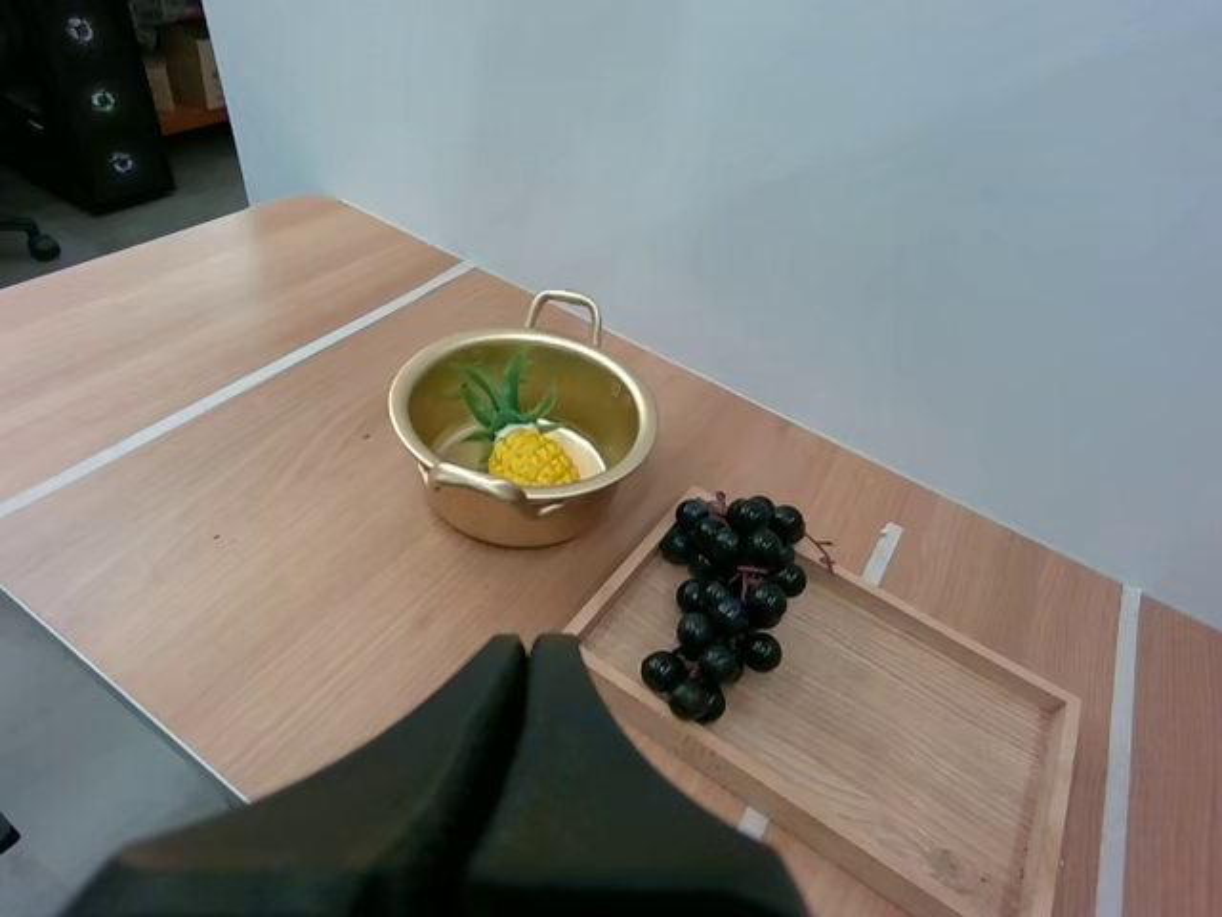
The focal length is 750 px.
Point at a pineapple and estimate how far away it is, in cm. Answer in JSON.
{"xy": [524, 457], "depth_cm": 45.2}
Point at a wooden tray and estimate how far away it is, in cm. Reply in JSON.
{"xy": [898, 746], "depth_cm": 40.0}
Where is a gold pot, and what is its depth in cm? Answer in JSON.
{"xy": [604, 411], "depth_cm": 52.4}
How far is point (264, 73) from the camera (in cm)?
72.5
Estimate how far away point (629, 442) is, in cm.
49.0
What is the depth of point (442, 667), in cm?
40.2
